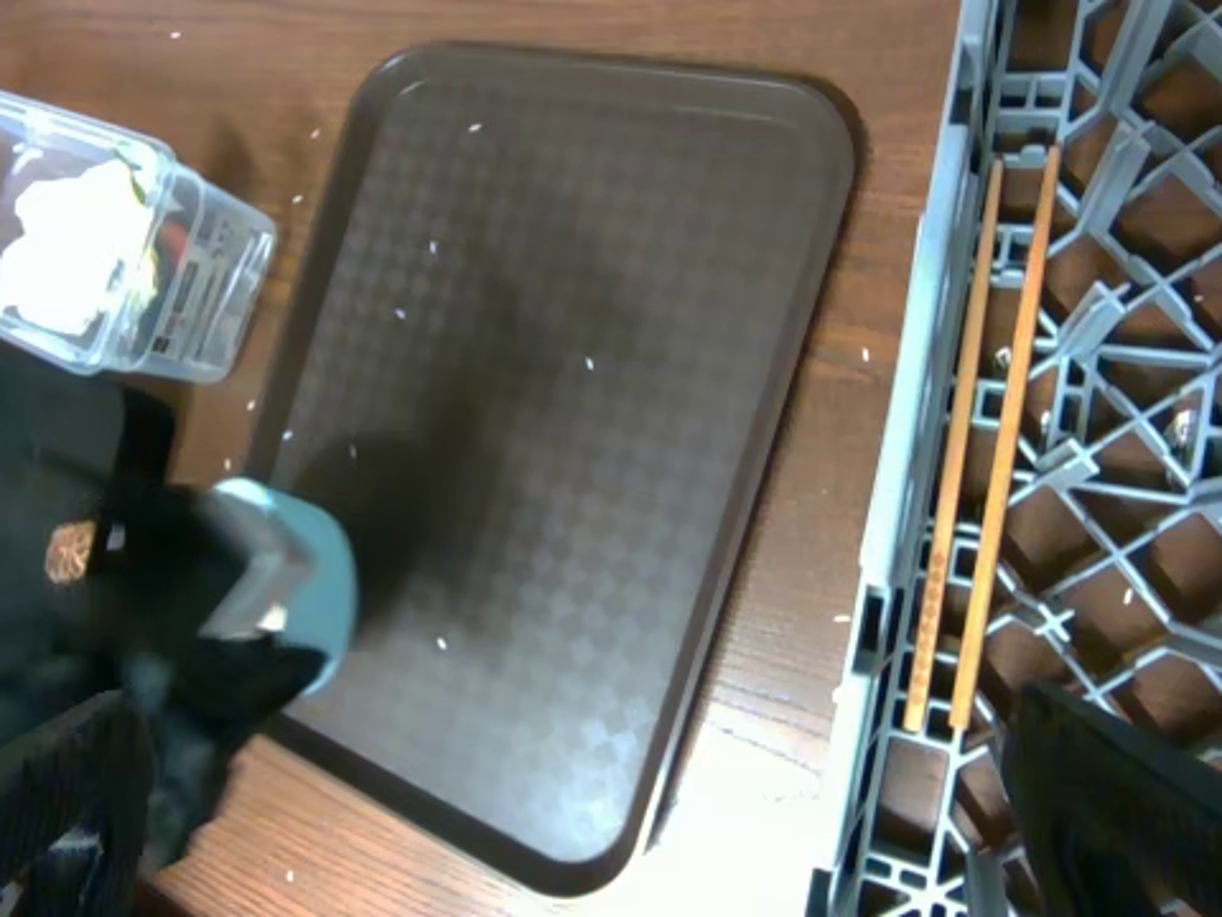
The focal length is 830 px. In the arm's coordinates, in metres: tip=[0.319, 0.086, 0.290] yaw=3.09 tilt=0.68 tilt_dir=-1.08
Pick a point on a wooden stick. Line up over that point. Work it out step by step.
Wooden stick: at (996, 495)
Where the gripper would land: (845, 621)
Gap right in the picture ≈ 0.062 m
Gap up in the picture ≈ 0.052 m
Picture right, in the arm's axes = (cos(yaw), sin(yaw)) = (cos(3.09), sin(3.09)) = (-0.999, 0.052)
Picture up, in the arm's axes = (-sin(yaw), cos(yaw)) = (-0.052, -0.999)
Move = gap right × picture right + gap up × picture up = 0.062 × (-0.999, 0.052) + 0.052 × (-0.052, -0.999) = (-0.065, -0.049) m
Target = tip + move = (0.319, 0.086) + (-0.065, -0.049) = (0.254, 0.037) m
Distance to move = √((-0.065)² + (-0.049)²) = 0.081 m
Lined up before moving (within 0.02 m)? 0.081 ≥ 0.02, so no
